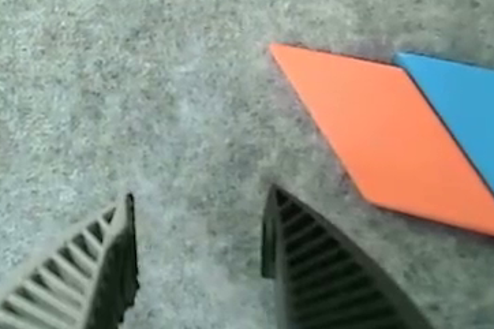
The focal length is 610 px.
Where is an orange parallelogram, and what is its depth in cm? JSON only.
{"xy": [392, 145], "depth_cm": 14.8}
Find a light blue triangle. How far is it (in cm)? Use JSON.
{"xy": [483, 124], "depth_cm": 14.6}
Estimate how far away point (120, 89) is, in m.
0.170
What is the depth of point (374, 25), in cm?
16.2
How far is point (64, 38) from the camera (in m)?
0.176
